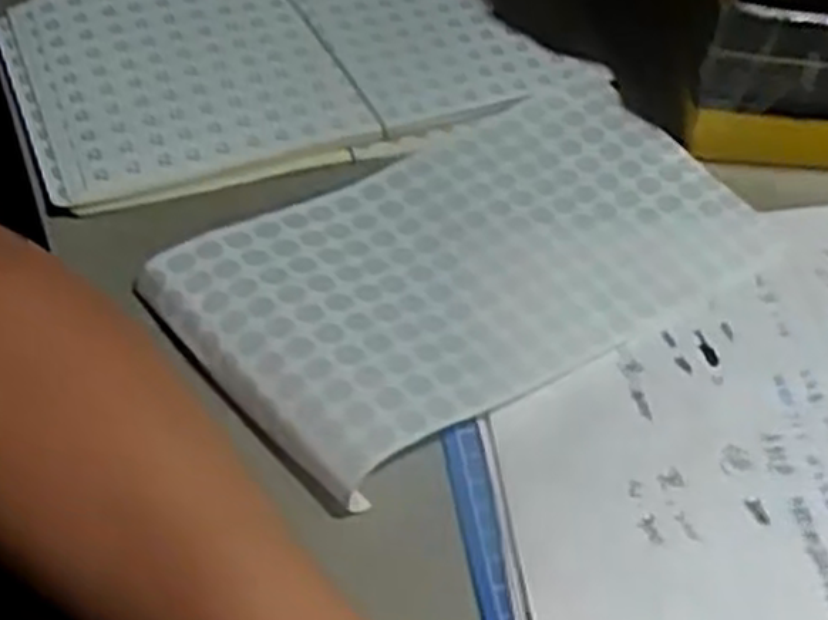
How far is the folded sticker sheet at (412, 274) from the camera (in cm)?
41.8
